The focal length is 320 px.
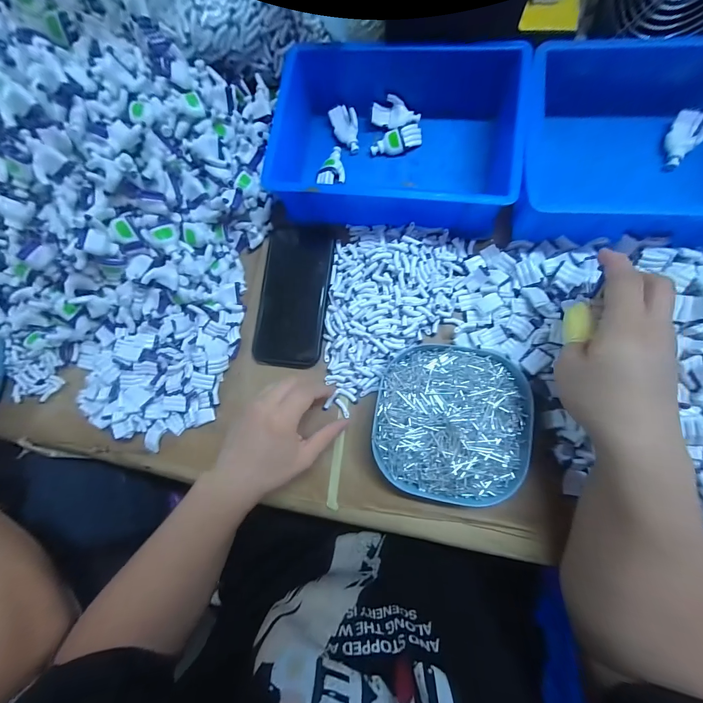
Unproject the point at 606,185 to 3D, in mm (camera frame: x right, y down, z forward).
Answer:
(293, -190, 364)

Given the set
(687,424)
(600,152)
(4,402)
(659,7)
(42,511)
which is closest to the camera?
(687,424)

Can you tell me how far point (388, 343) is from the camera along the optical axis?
1.069ft

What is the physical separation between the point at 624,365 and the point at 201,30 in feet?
1.64

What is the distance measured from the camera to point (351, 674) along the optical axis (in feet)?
0.77

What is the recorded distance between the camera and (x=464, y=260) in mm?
350

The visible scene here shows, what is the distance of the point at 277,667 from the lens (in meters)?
0.22

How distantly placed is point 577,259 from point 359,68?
31.6 cm

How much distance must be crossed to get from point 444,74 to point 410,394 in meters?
0.35

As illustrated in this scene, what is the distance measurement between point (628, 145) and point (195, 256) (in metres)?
0.51

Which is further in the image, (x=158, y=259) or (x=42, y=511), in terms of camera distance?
(x=42, y=511)

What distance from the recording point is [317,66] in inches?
13.94

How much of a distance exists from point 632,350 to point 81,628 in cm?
48.1

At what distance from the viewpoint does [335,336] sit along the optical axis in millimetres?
342

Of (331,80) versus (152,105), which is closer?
(152,105)

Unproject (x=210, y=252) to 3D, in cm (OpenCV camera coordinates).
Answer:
(-16.3, -11.4, 36.5)

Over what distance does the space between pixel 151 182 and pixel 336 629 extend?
46.5 cm

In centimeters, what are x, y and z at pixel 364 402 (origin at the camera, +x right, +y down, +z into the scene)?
(1.4, 5.5, 34.3)

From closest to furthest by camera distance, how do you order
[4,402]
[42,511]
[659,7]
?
[659,7] < [4,402] < [42,511]

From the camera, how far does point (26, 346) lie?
15.06 inches

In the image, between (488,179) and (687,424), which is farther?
(488,179)

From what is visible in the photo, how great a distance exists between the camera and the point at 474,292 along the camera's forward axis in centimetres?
33.9

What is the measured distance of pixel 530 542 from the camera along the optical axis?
1.005 ft
